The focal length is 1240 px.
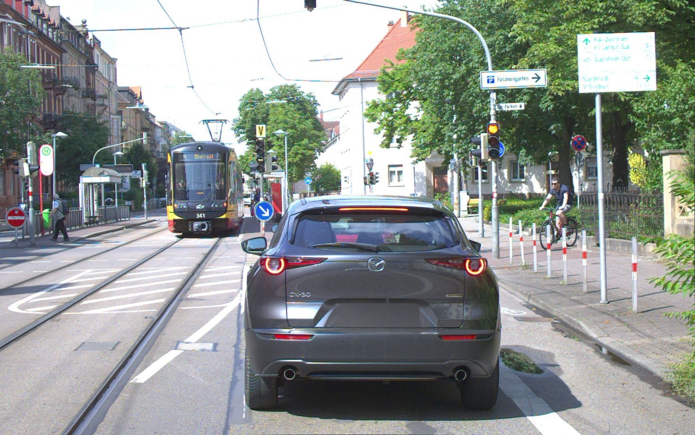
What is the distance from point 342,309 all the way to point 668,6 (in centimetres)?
3157

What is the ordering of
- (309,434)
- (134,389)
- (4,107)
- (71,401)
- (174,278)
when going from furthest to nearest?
(4,107)
(174,278)
(134,389)
(71,401)
(309,434)

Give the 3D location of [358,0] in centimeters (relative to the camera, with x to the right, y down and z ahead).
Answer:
(29, -476, 2798)

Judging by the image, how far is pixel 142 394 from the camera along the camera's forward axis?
31.0ft

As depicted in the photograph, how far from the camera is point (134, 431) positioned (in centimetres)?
802

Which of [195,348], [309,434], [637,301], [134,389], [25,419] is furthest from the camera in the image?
[637,301]

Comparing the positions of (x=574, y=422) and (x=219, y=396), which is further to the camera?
(x=219, y=396)

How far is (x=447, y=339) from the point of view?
8.01m

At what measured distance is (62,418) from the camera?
8.47 m

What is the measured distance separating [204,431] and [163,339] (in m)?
5.01

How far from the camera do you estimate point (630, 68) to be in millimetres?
16096

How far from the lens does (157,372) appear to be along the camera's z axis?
10648 millimetres

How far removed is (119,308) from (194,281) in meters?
4.99

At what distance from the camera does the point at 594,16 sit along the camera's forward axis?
115ft

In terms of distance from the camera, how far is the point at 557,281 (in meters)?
20.4

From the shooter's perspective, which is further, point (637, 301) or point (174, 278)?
point (174, 278)

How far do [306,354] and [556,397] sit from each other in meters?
2.67

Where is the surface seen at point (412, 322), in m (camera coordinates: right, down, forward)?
(0.44, 0.72, 8.19)

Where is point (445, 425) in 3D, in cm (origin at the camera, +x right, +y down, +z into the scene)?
(68, 142, 834)

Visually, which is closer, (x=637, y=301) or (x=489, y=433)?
(x=489, y=433)

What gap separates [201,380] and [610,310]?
7.11 m

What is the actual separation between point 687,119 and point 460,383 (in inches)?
632

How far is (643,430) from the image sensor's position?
8305mm
